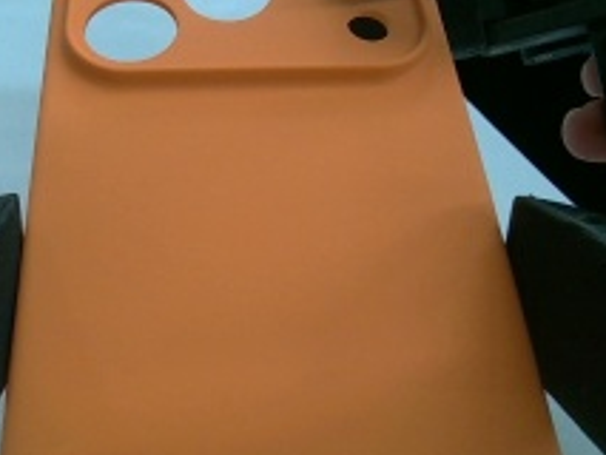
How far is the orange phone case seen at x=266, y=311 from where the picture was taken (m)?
roughly 0.091 meters

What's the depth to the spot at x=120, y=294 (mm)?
roughly 88 millimeters

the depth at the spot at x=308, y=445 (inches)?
roughly 3.3 inches

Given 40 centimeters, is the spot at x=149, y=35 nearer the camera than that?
yes

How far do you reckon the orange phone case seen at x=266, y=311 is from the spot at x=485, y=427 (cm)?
roughly 3.4 centimeters

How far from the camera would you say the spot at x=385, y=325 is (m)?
roughly 0.094 meters

